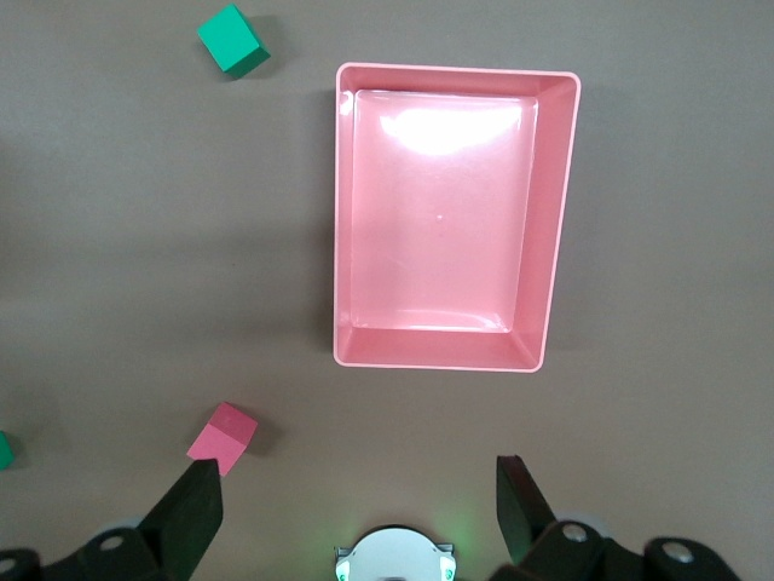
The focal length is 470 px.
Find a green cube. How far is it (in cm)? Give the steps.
Location: (226, 35)
Endpoints: (213, 55), (252, 29)
Size in pixels = sqrt((252 - 213)**2 + (55 - 29)**2) = 47 px
Real size ~ 5.1 cm
Distance = focal length * real size / size in pixels = 470 * 5.1 / 47 = 51.0 cm
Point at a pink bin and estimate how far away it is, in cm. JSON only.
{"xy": [452, 156], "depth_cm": 56.7}
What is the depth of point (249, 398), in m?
0.663
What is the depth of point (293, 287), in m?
0.616
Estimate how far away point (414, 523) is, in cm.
72.1
